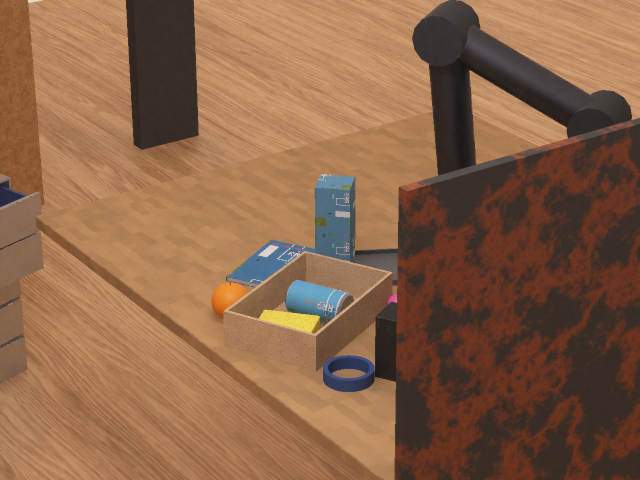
(1) closest to cam between the surface at column 536, row 55 and the box at pixel column 335, row 217?
A) the box at pixel column 335, row 217 B) the surface at column 536, row 55
Solution: A
(2) closest to cam between the surface at column 249, row 127 and the can at pixel column 316, row 300?
A) the surface at column 249, row 127 B) the can at pixel column 316, row 300
Solution: B
(3) closest to cam between the surface at column 394, row 358 and the surface at column 63, row 335?
A) the surface at column 394, row 358 B) the surface at column 63, row 335
Solution: A
(4) closest to cam between the surface at column 195, row 361 and the surface at column 531, row 161?
A) the surface at column 195, row 361 B) the surface at column 531, row 161
Solution: B
(5) Could you estimate how far the surface at column 589, row 175 is from the camera?
A) 23.3 feet B) 9.3 feet C) 5.8 feet D) 14.7 feet
Solution: B
(6) Can you estimate how far the surface at column 63, row 335 is from the surface at column 394, row 358?
A) 1.0 feet B) 1.9 feet C) 3.6 feet D) 6.7 feet
Solution: D
